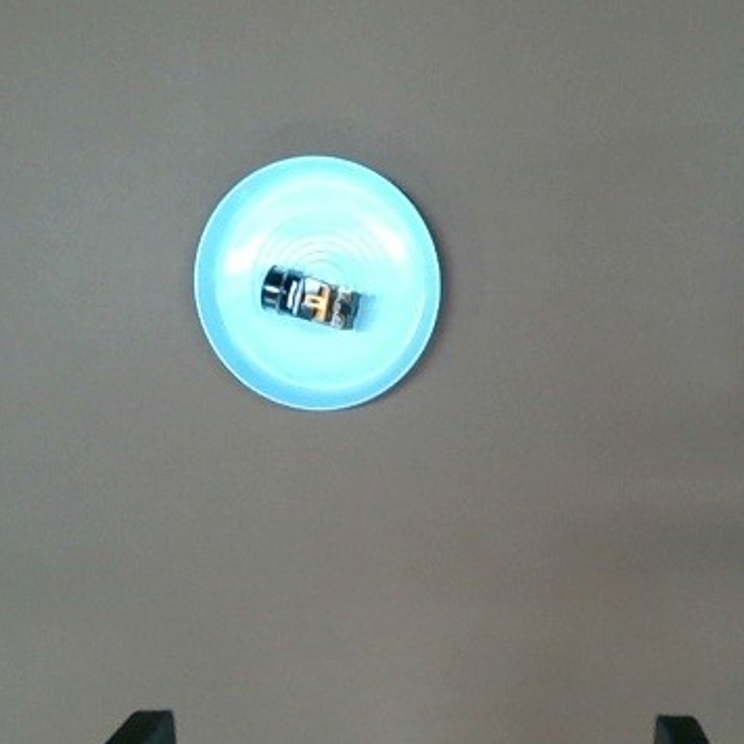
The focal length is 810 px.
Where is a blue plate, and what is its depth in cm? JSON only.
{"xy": [322, 216], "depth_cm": 59.9}
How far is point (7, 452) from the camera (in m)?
0.654
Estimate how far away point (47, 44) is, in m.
0.595
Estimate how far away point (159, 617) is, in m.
0.671
